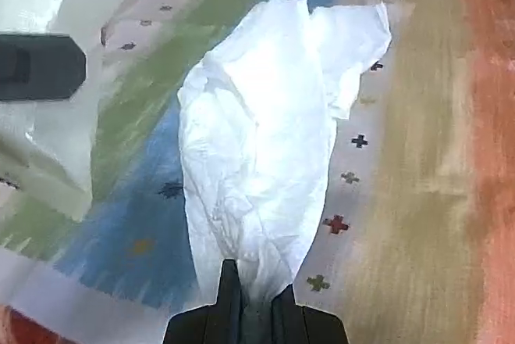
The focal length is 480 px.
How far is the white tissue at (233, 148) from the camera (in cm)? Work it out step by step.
Actual size ≈ 4.9 cm
Opposite edges: (180, 127), (326, 184)
Apparent size = √((326 - 180)² + (184 - 127)²) = 157 px
Depth = focal length × actual size / apparent size = 480 × 4.9 / 157 = 15.0 cm
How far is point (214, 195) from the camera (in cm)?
13.2
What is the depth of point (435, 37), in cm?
58.5
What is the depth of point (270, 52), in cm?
15.7
